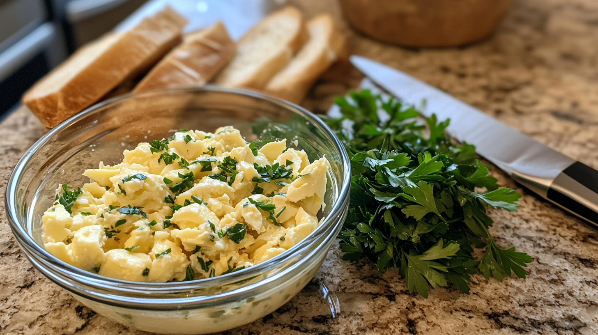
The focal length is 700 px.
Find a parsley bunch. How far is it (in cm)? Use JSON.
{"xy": [418, 197], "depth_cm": 34.4}
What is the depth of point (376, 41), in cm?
62.5
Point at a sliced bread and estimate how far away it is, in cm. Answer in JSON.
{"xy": [103, 67], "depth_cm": 47.5}
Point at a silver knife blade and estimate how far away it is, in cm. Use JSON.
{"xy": [470, 124], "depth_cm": 46.6}
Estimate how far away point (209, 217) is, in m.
0.317
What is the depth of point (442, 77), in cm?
56.7
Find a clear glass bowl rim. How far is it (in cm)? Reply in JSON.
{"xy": [191, 283], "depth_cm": 29.2}
